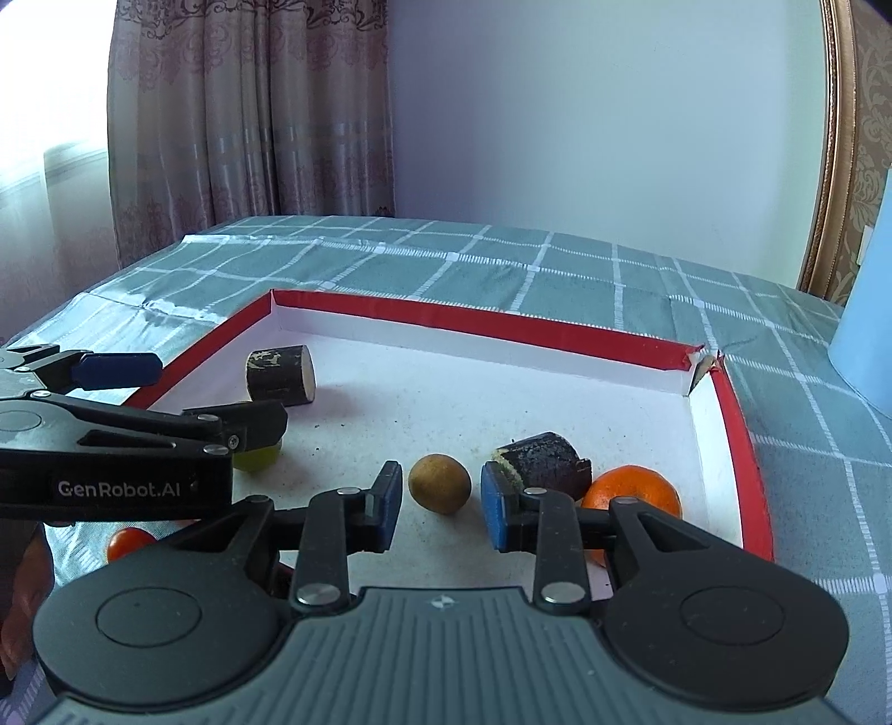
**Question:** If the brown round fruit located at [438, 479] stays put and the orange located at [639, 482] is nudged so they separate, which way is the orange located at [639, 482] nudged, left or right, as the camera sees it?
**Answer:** right

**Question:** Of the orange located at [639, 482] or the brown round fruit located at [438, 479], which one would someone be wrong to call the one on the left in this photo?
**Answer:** the orange

